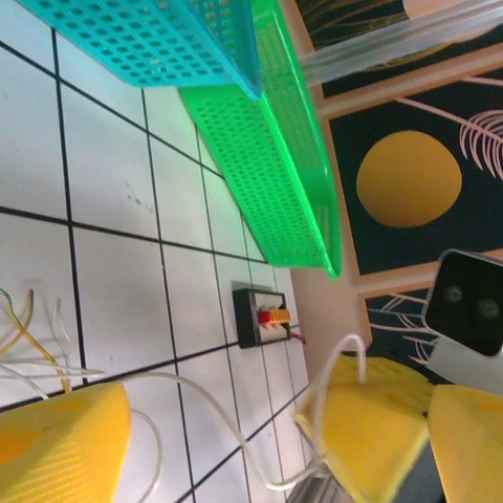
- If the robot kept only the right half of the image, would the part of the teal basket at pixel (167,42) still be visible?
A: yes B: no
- B
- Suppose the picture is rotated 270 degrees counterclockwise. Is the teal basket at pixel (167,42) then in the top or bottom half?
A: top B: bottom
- A
